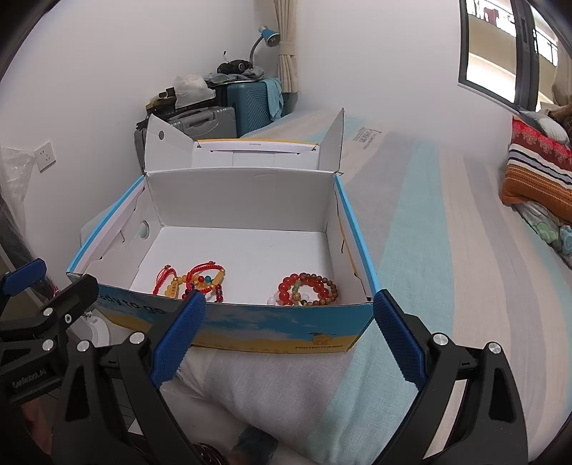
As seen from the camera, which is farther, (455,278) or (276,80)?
(276,80)

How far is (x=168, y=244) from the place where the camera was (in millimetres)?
359

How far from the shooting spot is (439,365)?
5.0 centimetres

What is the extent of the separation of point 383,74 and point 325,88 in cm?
37.0

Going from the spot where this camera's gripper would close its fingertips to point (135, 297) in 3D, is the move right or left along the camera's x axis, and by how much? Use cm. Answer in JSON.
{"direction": "left", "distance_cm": 14.5}

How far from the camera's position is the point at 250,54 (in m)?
1.067

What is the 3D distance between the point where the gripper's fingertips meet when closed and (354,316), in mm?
77

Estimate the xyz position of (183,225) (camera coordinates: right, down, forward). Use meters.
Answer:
(-0.214, -0.014, 0.394)

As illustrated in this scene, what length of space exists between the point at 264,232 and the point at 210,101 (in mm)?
858

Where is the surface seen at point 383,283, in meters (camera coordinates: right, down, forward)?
(0.141, 0.078, 0.316)

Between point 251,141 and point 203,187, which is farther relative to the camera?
point 251,141

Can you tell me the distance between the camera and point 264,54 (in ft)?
3.535

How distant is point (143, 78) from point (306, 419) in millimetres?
1232

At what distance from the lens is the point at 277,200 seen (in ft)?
1.197

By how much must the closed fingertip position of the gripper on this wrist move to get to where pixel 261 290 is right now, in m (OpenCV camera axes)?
(-0.044, 0.045, 0.174)

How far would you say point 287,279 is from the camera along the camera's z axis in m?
0.300

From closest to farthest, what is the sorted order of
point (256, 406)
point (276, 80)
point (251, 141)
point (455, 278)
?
1. point (256, 406)
2. point (455, 278)
3. point (251, 141)
4. point (276, 80)

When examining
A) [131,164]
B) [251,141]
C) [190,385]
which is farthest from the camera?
[131,164]

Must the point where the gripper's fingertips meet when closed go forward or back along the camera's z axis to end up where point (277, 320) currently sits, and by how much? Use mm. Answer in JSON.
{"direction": "forward", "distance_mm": 45}

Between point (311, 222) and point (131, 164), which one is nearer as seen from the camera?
point (311, 222)

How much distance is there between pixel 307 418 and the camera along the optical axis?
17.6 cm

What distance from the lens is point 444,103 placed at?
0.837 meters

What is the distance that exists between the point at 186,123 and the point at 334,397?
956mm

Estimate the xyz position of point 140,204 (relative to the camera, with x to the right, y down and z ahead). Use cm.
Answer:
(-26.3, -5.0, 31.3)

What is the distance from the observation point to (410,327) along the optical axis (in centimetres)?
7.3

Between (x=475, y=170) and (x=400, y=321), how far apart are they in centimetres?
116.8

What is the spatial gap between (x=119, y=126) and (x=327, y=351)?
3.579 ft
